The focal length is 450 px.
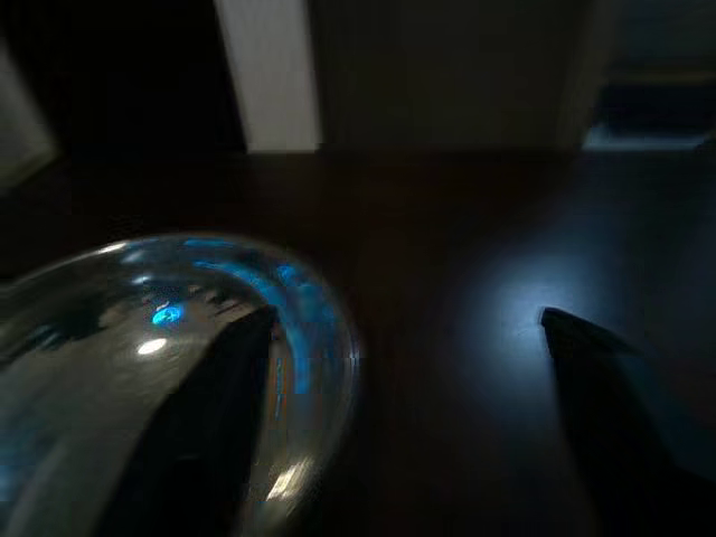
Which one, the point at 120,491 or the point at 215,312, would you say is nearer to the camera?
the point at 120,491

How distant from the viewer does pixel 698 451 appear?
64 millimetres

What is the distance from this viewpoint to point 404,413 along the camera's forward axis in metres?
0.213

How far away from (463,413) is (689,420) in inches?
5.78

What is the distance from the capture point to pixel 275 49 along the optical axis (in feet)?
2.590

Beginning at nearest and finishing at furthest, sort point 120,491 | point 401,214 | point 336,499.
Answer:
point 120,491, point 336,499, point 401,214

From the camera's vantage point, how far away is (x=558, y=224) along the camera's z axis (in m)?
0.343

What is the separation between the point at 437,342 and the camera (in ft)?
0.820

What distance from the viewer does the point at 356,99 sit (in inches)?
33.25

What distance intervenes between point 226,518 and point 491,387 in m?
0.171

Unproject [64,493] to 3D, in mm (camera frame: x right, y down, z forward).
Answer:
(-113, 89, 174)

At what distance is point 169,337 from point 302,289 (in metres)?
0.073

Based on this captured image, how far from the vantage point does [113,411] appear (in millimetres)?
201

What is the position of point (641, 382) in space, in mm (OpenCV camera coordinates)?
(47, 20, 75)

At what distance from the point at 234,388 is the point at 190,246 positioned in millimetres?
173

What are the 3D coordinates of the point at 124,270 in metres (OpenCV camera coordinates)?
(-0.120, 0.004, 0.231)

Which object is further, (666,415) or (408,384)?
(408,384)

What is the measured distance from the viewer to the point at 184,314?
0.231m

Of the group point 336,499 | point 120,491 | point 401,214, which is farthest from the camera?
point 401,214

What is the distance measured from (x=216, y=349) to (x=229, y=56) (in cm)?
83.3

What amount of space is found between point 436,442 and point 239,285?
0.120 meters

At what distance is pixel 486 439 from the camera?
19.6 cm

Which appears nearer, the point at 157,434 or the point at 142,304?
the point at 157,434
